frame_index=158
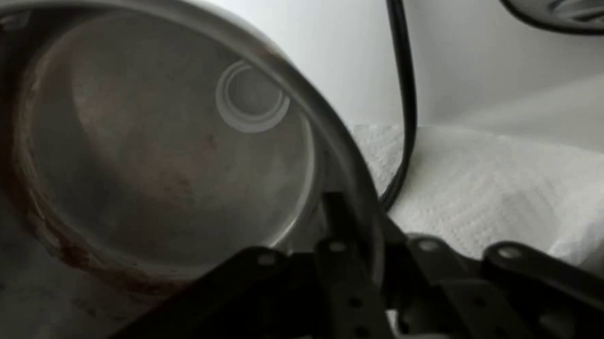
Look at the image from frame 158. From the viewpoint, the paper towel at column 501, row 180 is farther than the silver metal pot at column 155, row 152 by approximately 7 cm.
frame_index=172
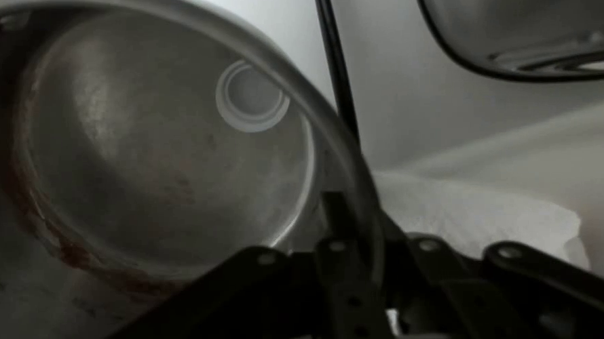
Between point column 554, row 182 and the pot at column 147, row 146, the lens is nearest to the pot at column 147, row 146.
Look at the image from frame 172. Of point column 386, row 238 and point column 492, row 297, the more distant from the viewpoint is point column 386, row 238.
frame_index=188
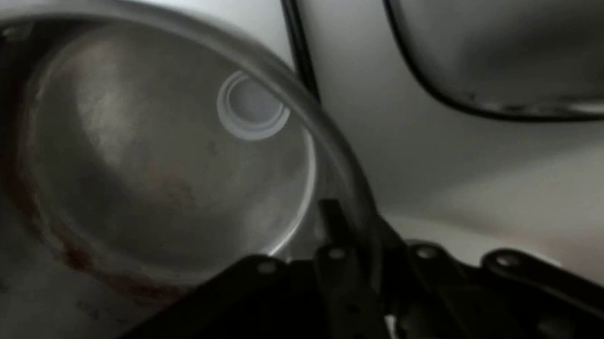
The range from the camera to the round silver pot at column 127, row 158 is 18 cm.
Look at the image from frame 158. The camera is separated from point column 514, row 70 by 24 cm.
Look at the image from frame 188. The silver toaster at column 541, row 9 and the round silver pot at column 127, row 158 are 16 cm apart.
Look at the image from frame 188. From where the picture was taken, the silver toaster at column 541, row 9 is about 19 cm away.
